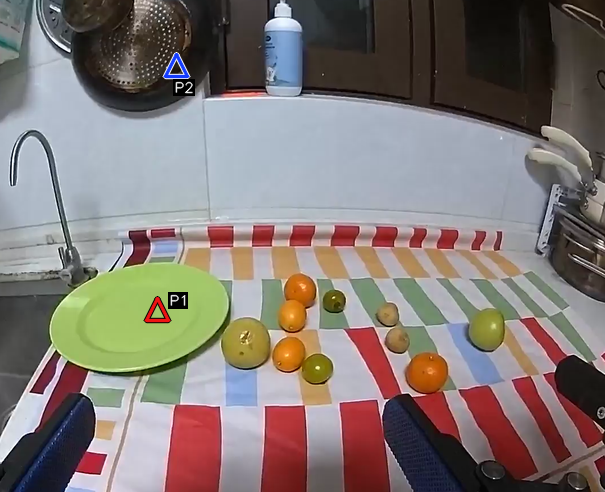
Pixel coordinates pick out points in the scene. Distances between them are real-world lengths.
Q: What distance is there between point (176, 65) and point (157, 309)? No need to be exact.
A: approx. 14 in
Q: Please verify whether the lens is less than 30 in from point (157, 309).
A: yes
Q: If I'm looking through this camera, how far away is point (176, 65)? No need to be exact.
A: approx. 17 in
